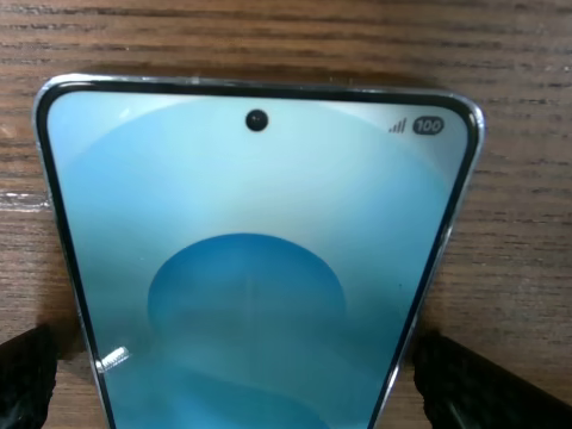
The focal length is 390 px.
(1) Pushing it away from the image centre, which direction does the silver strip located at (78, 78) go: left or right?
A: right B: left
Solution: B
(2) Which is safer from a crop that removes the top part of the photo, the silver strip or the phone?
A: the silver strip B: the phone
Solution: B
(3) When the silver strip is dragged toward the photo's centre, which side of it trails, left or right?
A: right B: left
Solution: B
